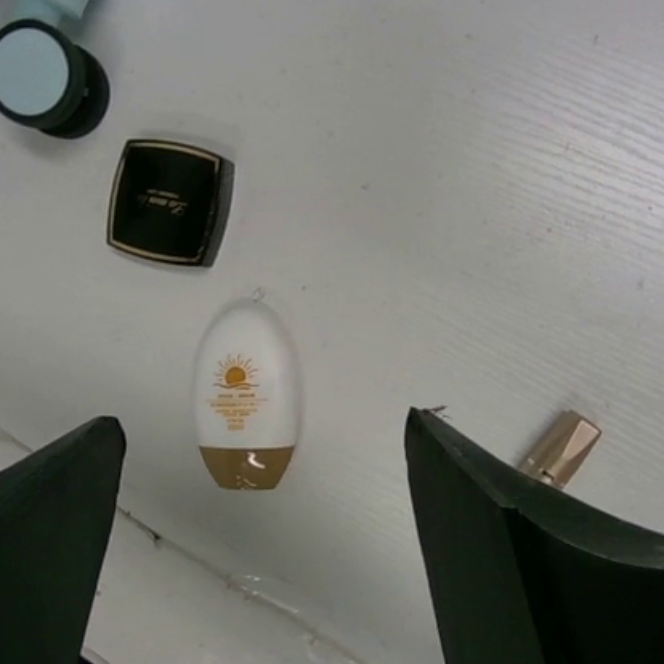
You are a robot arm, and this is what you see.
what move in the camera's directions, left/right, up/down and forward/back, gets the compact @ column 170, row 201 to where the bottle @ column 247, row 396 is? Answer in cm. 4.3 centimetres to the right / 10.8 centimetres down / 1.0 centimetres back
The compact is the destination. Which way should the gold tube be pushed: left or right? left
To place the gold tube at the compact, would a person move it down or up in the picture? up
